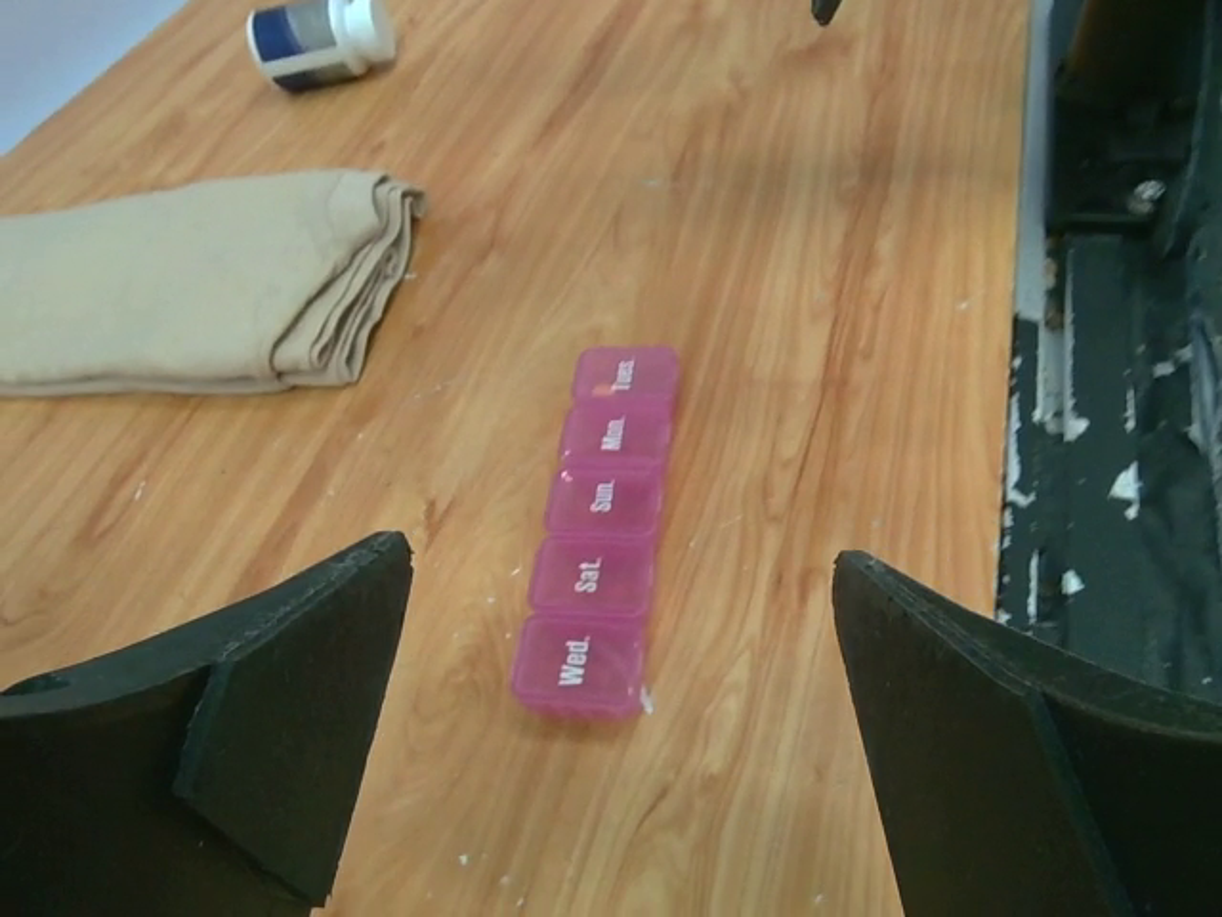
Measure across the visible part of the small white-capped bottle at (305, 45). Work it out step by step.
Physical size ≈ 9.5 cm
Opposite edges: (253, 56), (391, 28)
Size in pixels = √((391 − 253)² + (56 − 28)²) = 141 px
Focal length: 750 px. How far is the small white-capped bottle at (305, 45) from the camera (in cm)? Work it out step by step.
Distance from the camera = focal length × physical size / size in pixels = 750 × 9.5 / 141 = 50.5 cm
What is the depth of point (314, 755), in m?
0.11
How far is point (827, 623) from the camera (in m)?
0.24
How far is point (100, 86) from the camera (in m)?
0.61
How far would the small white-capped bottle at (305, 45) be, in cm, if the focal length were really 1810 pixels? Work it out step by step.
Distance from the camera = focal length × physical size / size in pixels = 1810 × 9.5 / 141 = 122.0 cm
